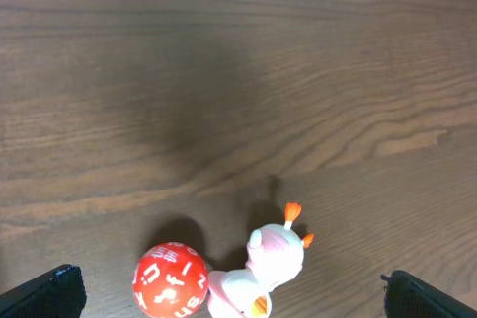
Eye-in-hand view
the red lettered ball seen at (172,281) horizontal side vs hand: Left
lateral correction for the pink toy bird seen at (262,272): Right 27 mm
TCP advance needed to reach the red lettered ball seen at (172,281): 119 mm
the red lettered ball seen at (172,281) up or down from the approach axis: Down
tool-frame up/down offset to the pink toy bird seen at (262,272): Down 123 mm
